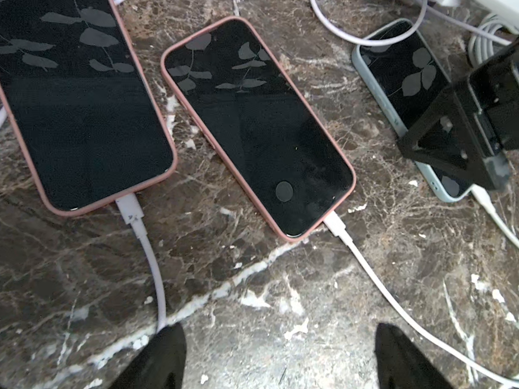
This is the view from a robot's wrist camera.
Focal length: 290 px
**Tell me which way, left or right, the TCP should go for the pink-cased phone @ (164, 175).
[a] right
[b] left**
[b] left

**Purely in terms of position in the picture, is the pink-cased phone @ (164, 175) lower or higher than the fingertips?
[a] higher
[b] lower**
[a] higher

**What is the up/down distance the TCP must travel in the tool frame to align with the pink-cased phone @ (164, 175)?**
up 0.7 cm

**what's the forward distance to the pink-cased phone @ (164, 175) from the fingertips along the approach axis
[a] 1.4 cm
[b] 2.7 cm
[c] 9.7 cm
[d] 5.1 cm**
[c] 9.7 cm

